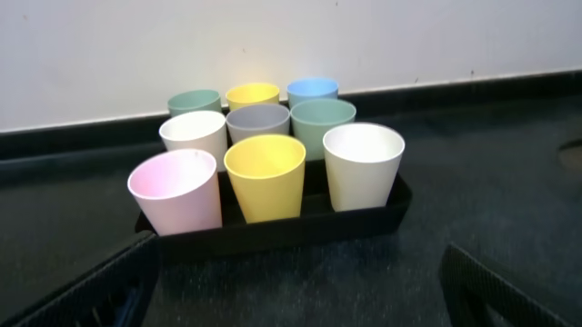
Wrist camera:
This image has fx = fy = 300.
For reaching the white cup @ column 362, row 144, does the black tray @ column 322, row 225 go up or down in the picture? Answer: up
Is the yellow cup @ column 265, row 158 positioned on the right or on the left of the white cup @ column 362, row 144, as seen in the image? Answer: left
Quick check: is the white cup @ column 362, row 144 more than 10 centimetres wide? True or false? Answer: false
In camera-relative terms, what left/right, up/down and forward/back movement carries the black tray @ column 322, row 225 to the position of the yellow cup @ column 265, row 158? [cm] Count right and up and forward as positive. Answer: -5, 6, 4
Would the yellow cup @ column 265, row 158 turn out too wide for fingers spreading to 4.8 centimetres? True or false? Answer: true
